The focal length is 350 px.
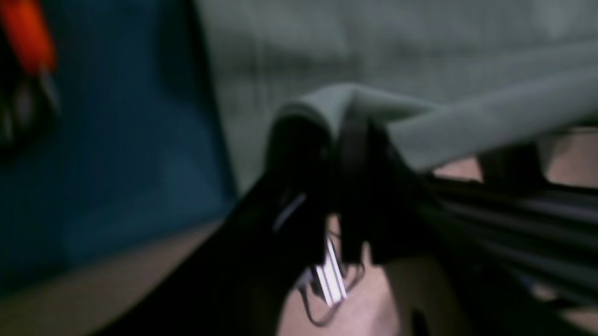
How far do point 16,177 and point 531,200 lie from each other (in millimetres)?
318

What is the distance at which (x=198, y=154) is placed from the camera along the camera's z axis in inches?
5.66

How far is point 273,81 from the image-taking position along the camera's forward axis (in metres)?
0.149

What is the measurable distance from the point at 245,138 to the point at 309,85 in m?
0.036

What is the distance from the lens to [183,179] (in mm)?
143

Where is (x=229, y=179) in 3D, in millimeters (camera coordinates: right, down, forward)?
(-28, 5, 148)

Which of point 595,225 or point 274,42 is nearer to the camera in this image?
point 274,42

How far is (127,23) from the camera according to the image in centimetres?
13.3

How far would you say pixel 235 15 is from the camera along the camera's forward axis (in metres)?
0.141

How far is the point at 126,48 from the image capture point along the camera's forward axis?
0.440 feet

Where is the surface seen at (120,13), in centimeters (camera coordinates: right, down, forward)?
(-6.2, -5.5, 13.3)

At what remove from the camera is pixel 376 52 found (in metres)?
0.161

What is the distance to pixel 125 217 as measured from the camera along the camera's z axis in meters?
0.139

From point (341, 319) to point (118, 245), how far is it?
91.6 centimetres

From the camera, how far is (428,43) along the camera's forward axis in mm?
167

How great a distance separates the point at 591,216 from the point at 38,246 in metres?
0.309

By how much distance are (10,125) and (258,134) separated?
79 mm

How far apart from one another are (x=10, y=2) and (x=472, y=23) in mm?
189

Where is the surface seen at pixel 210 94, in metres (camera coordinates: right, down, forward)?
(-0.034, -0.029, 0.143)
